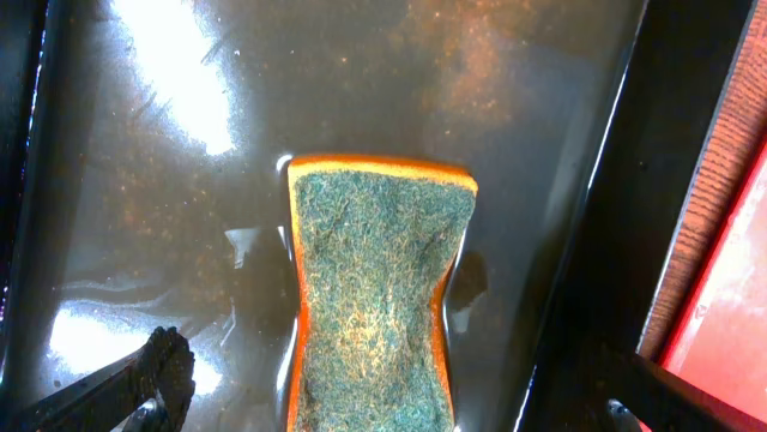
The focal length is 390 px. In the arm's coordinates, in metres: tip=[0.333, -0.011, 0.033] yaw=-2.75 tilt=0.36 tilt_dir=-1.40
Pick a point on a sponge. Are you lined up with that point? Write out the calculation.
Sponge: at (376, 313)
Spot straight below the gripper: (379, 328)
Offset right in the picture ≈ 0.000 m
Offset up in the picture ≈ 0.004 m
Picture right, in the arm's axes = (cos(yaw), sin(yaw)) = (cos(-2.75), sin(-2.75)) = (-0.924, -0.382)
Picture up, in the arm's axes = (-sin(yaw), cos(yaw)) = (0.382, -0.924)
Move = offset right * picture right + offset up * picture up = 0.000 * (-0.924, -0.382) + 0.004 * (0.382, -0.924) = (0.002, -0.004) m
Goal = tip + move = (0.333, -0.011) + (0.002, -0.004) = (0.335, -0.015) m
Length of the move = sqrt(0.002^2 + (-0.004)^2) = 0.004 m
Lined up (within 0.02 m)? 0.004 < 0.02, so yes
